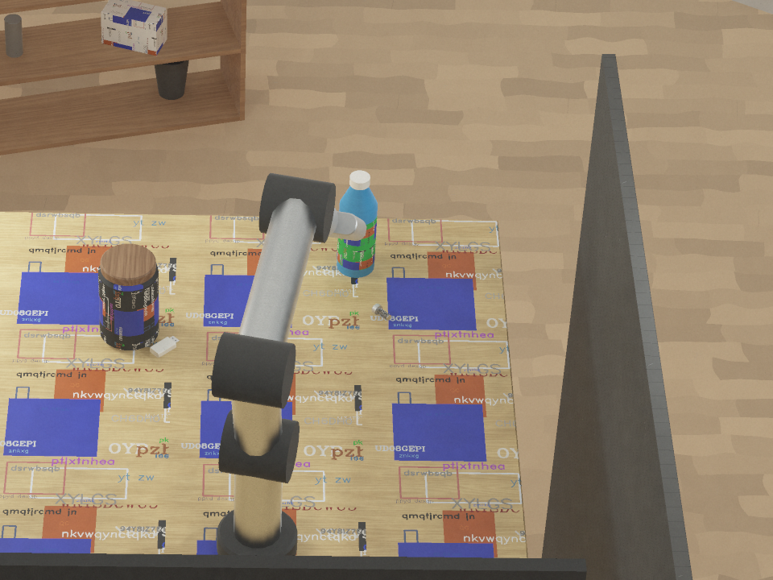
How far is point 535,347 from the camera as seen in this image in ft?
18.300

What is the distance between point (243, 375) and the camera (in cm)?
353.0

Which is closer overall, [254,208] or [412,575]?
[412,575]

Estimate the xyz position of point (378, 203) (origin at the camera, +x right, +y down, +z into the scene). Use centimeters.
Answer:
(-1.6, -17.9, 588.6)

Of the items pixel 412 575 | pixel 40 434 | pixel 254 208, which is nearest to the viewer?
pixel 412 575

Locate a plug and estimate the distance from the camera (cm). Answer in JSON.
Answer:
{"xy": [163, 346], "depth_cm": 412.3}

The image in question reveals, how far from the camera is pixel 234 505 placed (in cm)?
378.1

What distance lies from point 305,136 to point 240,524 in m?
2.346

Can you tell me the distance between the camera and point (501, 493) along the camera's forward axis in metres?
3.946

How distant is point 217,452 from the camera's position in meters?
3.981

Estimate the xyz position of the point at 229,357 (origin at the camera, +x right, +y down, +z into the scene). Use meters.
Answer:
(-0.195, 0.083, 3.534)

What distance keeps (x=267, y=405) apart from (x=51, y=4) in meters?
2.344

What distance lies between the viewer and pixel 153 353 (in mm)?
4122

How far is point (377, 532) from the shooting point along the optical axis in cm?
387.9

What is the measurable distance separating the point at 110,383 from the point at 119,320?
3.63 inches

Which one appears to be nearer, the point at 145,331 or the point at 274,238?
the point at 274,238

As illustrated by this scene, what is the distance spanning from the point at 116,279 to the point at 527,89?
230.8 centimetres

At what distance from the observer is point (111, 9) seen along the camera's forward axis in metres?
5.891

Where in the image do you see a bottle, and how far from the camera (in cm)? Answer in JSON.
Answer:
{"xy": [365, 209], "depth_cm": 419.0}
